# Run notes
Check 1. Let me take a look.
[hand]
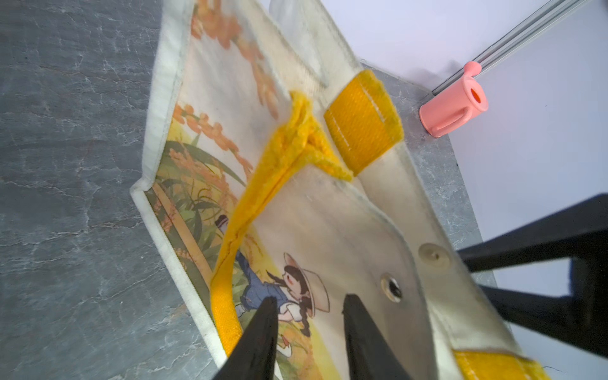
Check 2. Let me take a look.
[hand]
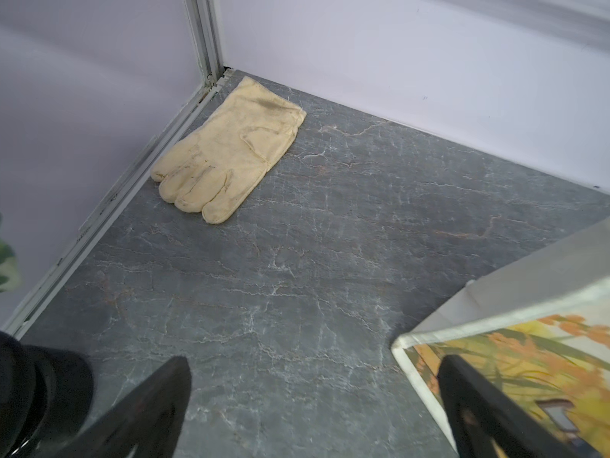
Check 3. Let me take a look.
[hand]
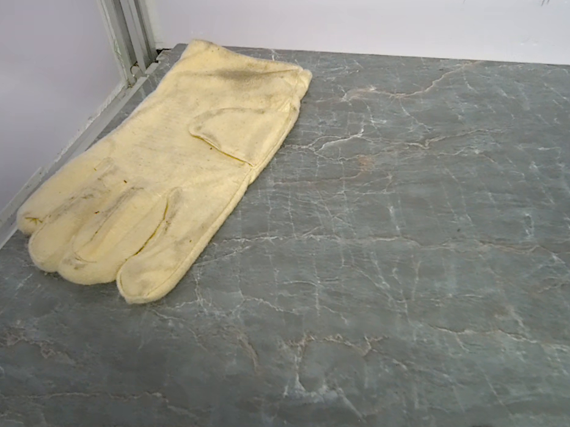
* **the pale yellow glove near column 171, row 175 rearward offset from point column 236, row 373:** 0.09 m
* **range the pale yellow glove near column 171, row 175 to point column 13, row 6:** 0.20 m
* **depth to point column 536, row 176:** 0.29 m
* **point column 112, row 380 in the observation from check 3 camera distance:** 0.20 m
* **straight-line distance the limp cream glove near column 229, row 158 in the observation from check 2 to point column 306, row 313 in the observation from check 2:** 0.23 m
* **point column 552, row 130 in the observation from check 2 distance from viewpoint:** 0.42 m
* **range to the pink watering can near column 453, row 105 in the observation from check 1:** 0.53 m
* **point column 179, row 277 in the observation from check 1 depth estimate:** 0.23 m
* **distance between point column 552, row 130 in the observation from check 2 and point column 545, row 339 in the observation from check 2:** 0.41 m
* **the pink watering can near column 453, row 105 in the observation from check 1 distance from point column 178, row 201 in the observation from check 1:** 0.62 m
